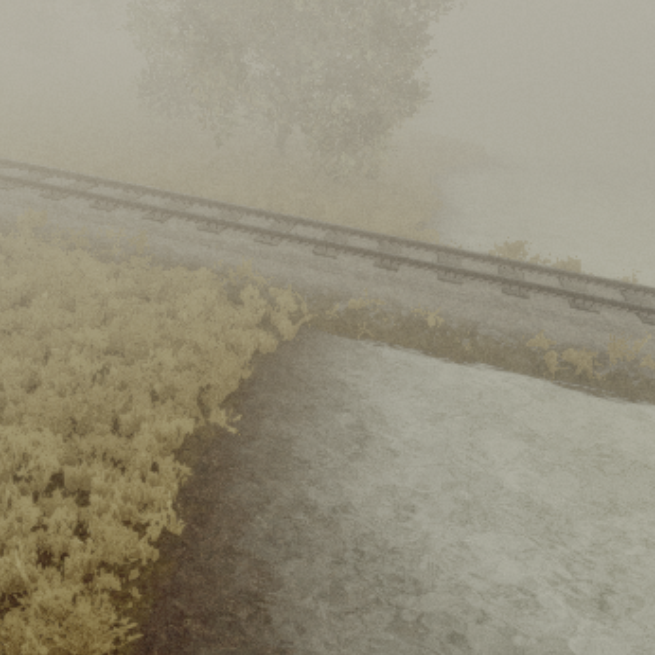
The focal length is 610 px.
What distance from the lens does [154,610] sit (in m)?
5.41

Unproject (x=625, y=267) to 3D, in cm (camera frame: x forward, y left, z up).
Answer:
(2181, -944, 170)

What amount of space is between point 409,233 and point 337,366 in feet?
26.5

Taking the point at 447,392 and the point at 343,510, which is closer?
the point at 343,510

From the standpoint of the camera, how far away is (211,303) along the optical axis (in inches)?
459

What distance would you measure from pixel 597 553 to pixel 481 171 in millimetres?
28603

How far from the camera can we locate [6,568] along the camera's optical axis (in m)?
5.11

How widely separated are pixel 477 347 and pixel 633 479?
368 centimetres

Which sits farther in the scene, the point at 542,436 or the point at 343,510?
the point at 542,436

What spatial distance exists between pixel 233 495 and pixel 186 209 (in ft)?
34.1

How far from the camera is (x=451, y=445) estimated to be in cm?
949

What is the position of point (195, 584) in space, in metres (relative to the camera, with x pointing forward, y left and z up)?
(5.84, 1.36, -2.66)

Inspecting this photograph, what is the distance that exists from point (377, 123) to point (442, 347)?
11.4 metres

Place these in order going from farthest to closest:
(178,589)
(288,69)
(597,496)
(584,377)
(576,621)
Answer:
(288,69), (584,377), (597,496), (576,621), (178,589)

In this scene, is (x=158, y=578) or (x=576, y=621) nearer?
(x=158, y=578)

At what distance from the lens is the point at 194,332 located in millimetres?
10059

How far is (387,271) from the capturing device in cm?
1400

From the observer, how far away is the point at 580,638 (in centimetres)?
653

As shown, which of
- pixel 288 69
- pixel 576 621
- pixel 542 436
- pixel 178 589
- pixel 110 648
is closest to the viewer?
pixel 110 648

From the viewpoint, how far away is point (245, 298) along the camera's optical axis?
11838mm

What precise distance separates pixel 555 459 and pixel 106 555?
23.3 feet

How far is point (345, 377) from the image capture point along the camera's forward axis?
422 inches
